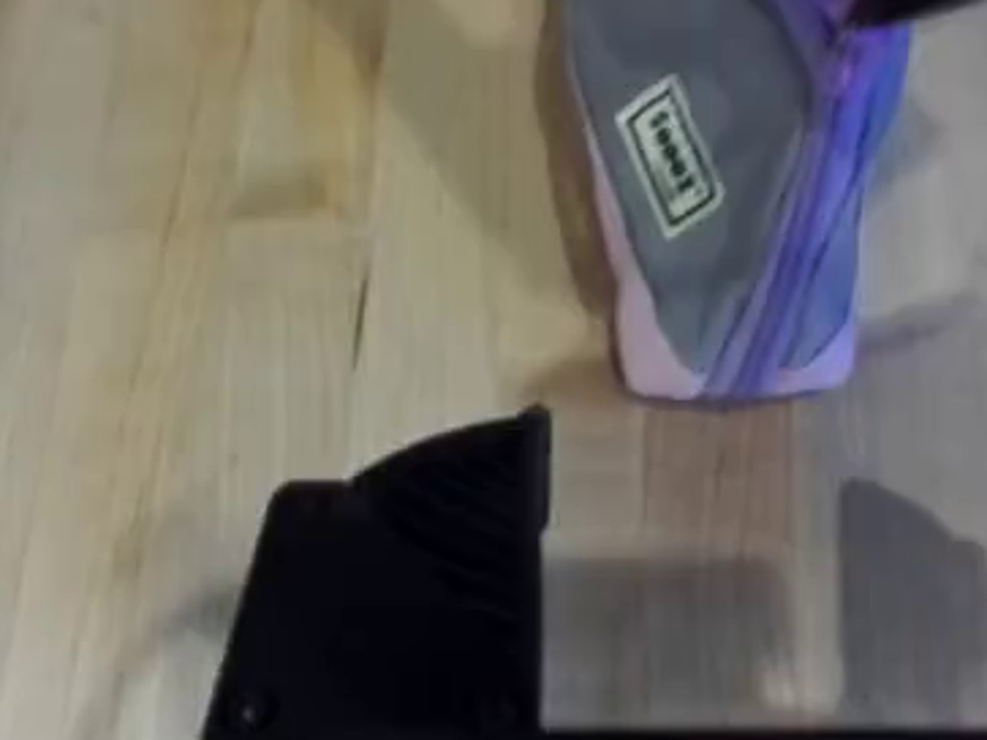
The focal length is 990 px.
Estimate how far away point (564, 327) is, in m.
0.314
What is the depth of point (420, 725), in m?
0.119
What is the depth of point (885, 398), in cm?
30.8
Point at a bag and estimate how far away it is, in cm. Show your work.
Position in the image: (738, 93)
Opposite edges: (591, 154), (892, 113)
Size in the image = √((892 − 591)² + (154 − 113)²) = 304 px
Actual size ≈ 8.3 cm
Depth = focal length × actual size ÷ size in the image = 990 × 8.3 ÷ 304 = 27.0 cm
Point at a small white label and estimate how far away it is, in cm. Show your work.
Position in the image: (664, 145)
Opposite edges: (639, 170), (702, 144)
Size in the image = √((702 − 639)² + (170 − 144)²) = 68 px
Actual size ≈ 1.9 cm
Depth = focal length × actual size ÷ size in the image = 990 × 1.9 ÷ 68 = 27.7 cm
